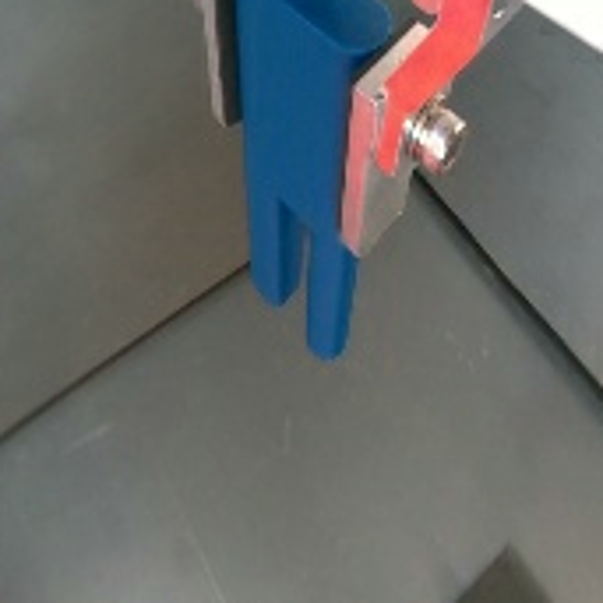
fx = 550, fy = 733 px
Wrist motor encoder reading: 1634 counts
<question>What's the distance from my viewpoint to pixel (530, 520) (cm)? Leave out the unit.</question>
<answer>33.6</answer>
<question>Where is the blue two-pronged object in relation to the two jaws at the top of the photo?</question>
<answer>Between the two jaws</answer>
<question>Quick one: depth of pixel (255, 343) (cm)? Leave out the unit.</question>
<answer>37.1</answer>
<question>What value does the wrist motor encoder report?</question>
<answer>1634 counts</answer>
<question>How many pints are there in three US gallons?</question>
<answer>There are 24 US pints in three US gallons.</answer>
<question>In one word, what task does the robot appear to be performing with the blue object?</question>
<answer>Grasping</answer>
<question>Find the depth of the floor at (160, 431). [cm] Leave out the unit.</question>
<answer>34.1</answer>
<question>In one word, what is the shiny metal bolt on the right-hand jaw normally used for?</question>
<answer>Fastening</answer>
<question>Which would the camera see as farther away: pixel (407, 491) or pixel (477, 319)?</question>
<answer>pixel (477, 319)</answer>
